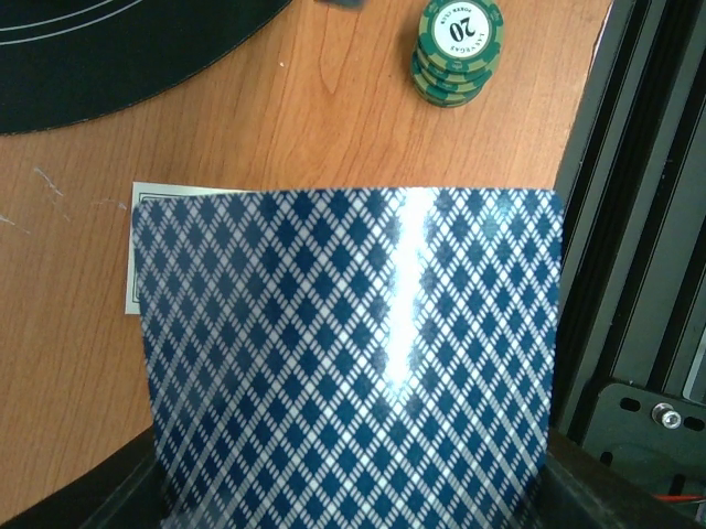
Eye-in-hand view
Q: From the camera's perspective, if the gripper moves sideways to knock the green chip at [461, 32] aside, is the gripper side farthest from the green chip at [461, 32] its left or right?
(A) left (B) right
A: A
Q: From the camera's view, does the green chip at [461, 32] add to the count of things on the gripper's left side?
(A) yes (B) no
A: B
